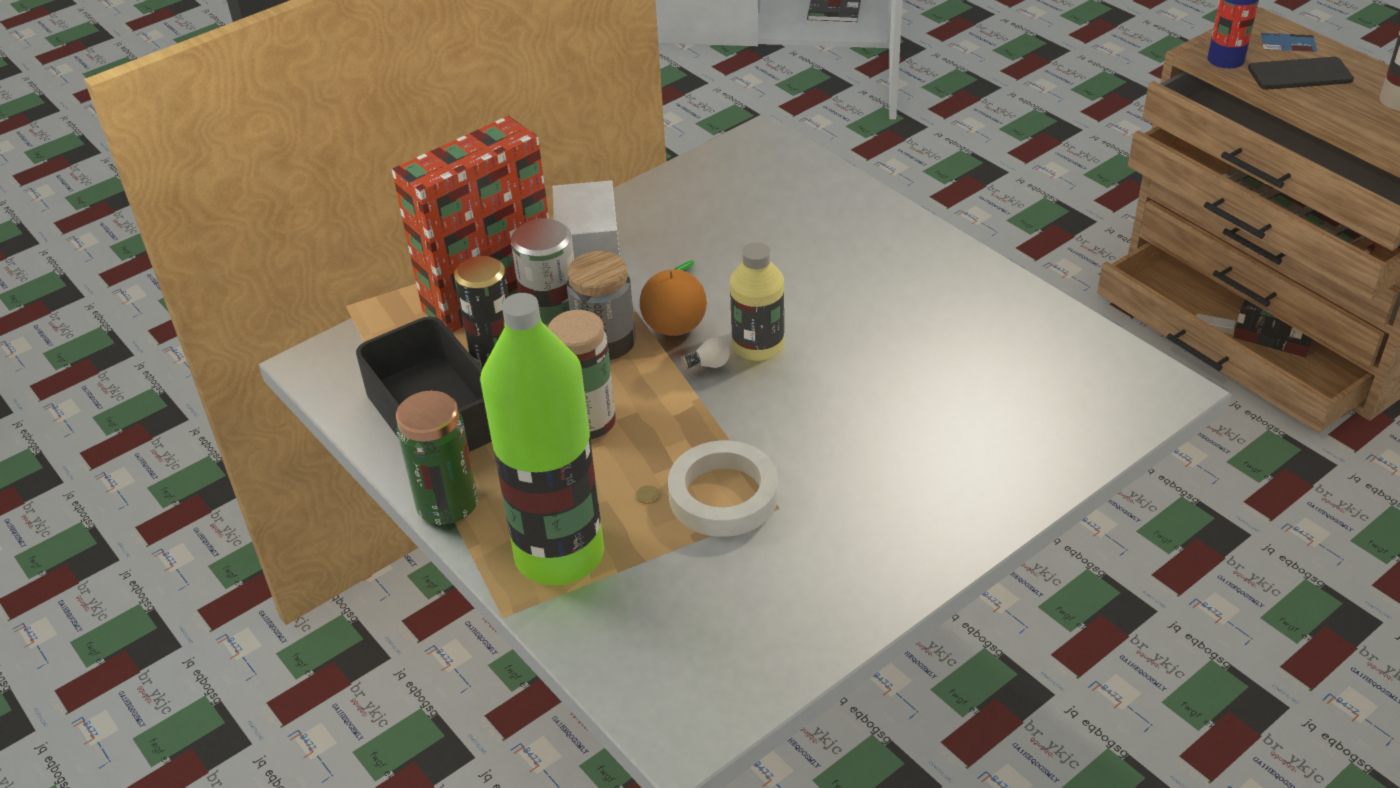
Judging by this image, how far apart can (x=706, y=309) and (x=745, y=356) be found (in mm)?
97

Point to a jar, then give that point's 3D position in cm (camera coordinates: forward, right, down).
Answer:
(436,457), at (144.1, -25.0, 6.0)

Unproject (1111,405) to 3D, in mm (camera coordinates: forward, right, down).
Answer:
(1597, 433, 12)

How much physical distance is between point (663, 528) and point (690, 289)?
0.992 feet

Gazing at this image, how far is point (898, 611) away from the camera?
1.409 meters

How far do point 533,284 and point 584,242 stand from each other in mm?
89

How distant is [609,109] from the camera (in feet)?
7.205

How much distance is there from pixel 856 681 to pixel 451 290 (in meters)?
0.646

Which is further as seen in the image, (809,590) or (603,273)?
(603,273)

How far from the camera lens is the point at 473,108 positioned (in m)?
2.034

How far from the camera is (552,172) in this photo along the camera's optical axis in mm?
2187

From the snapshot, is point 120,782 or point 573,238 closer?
point 573,238

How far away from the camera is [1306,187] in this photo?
2347 millimetres

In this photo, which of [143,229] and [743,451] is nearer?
[743,451]

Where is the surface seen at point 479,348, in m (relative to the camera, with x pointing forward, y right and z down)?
(1.637, -0.238, -0.049)

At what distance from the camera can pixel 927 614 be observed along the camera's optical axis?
1.405m

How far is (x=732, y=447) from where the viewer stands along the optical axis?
1.541m

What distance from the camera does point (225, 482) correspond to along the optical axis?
8.352 feet
